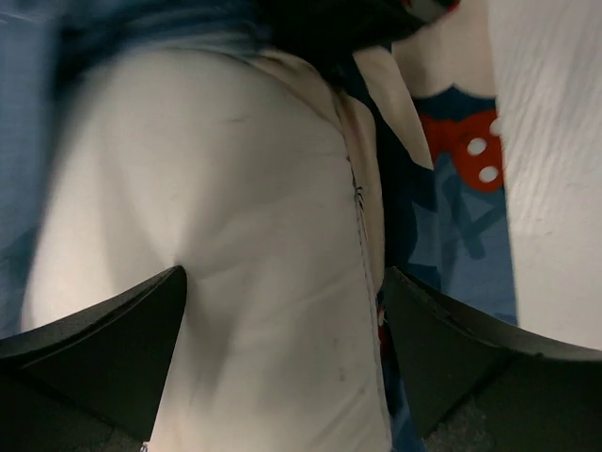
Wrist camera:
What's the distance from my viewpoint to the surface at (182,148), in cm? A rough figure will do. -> It's 14 centimetres away.
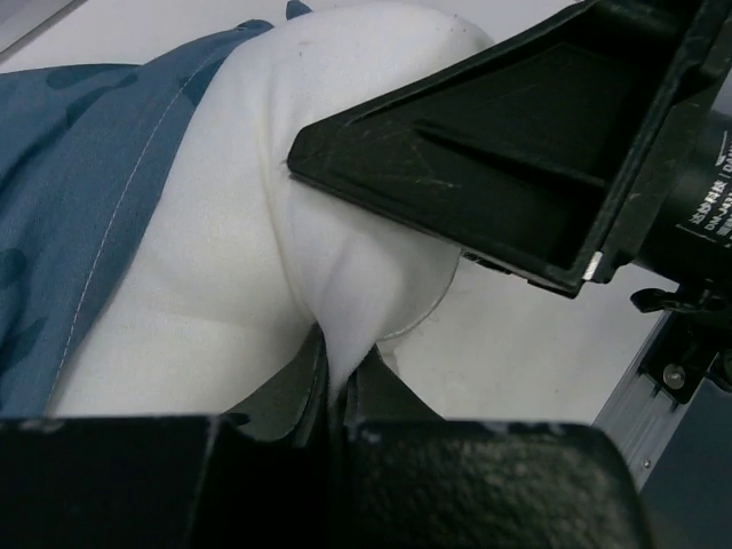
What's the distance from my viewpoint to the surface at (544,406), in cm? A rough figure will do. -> It's 49 centimetres away.
